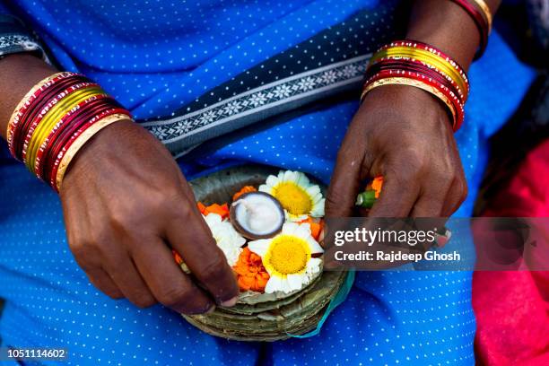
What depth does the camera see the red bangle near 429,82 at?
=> 56.7 centimetres
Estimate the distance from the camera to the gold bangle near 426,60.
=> 57.4 centimetres
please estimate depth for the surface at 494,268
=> 67.0 centimetres
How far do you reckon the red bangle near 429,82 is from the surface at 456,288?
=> 15.6 centimetres
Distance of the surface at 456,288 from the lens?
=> 60.8 centimetres
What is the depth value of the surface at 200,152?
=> 61.9 centimetres
